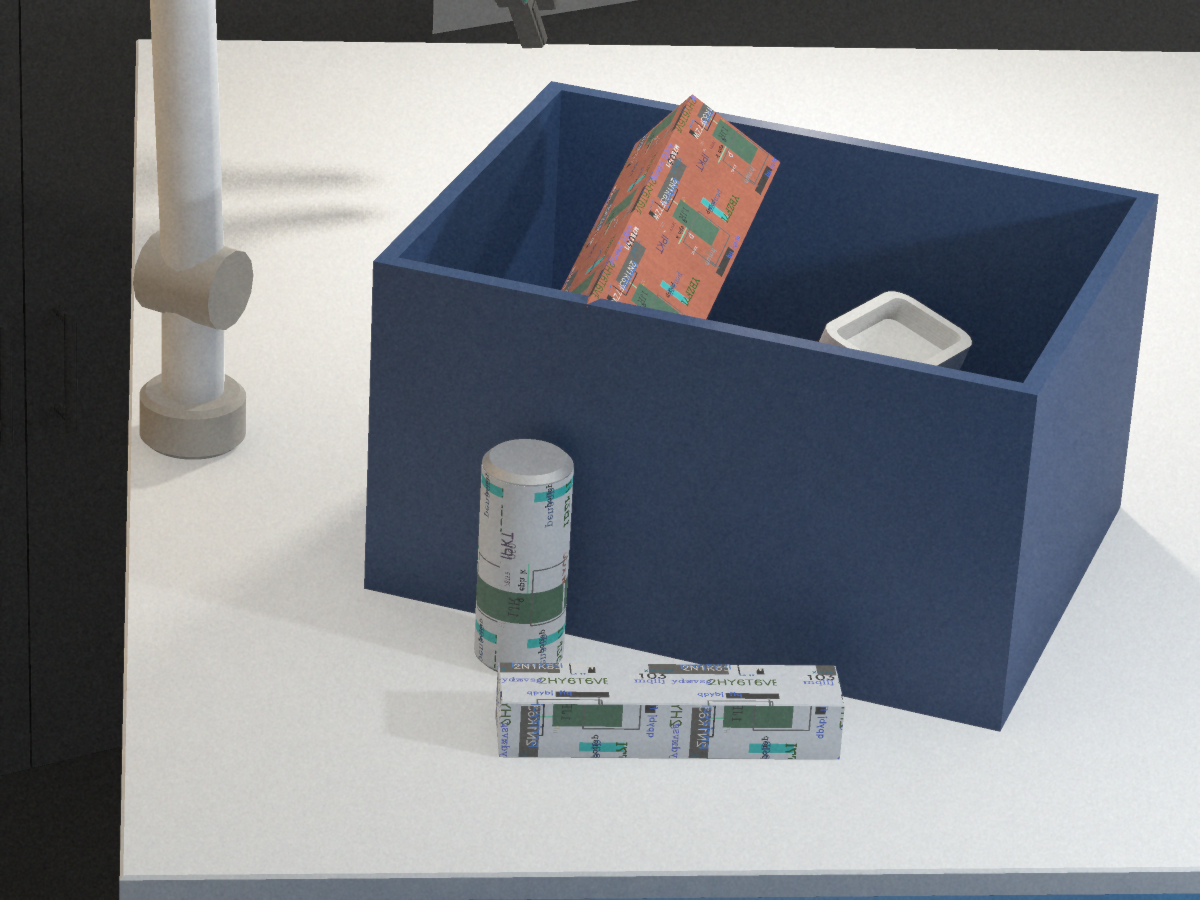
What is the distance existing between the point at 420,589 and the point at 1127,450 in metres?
0.515

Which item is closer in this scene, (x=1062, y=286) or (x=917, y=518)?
(x=917, y=518)

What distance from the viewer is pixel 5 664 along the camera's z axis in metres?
3.775

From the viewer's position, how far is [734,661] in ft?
8.160

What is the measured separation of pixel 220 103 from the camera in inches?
126.00

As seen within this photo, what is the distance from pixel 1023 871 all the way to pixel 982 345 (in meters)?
0.460

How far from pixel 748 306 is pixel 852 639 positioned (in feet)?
1.100

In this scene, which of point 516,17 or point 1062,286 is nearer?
point 1062,286

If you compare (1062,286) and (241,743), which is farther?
(1062,286)

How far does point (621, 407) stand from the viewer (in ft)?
8.000

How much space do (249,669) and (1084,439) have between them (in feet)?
1.693

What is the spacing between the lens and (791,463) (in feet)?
7.926

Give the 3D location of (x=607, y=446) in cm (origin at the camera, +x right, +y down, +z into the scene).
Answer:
(0.4, -0.2, 245.3)

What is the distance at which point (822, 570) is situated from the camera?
8.004 feet

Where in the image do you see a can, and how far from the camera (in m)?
[523, 553], 2.430 m

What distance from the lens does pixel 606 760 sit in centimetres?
239.6

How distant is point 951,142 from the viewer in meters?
3.204

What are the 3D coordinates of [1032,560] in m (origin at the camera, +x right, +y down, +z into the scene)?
(0.250, 0.064, 2.433)
